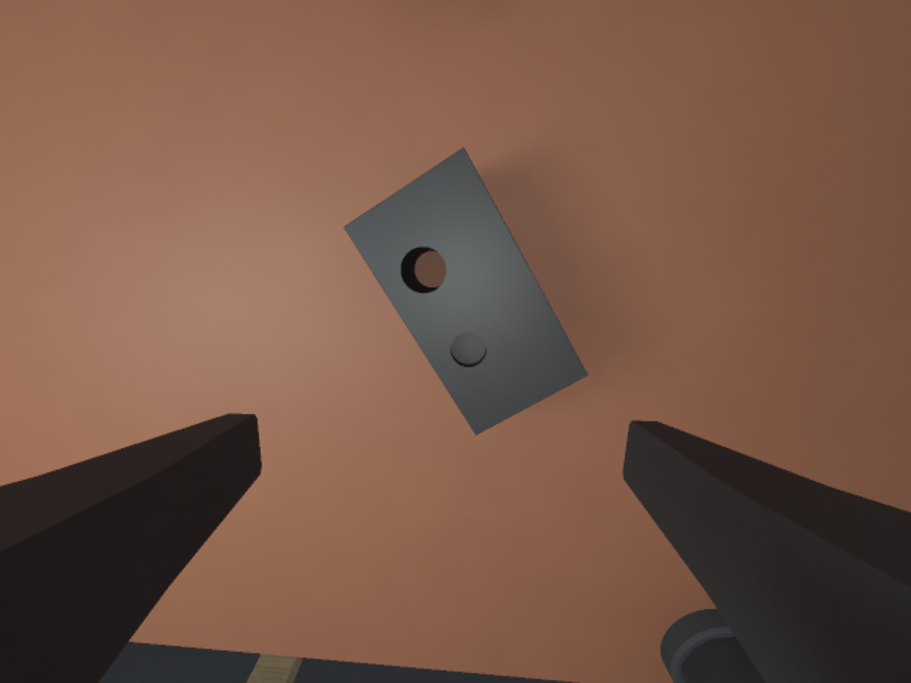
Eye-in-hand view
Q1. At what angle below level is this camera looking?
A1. 78 degrees

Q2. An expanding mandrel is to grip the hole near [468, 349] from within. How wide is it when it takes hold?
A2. 2 cm

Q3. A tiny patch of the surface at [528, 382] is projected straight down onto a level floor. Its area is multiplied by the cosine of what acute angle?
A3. 0 degrees

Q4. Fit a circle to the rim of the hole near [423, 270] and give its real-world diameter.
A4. 3 cm

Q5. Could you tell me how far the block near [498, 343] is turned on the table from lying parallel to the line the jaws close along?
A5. 57 degrees

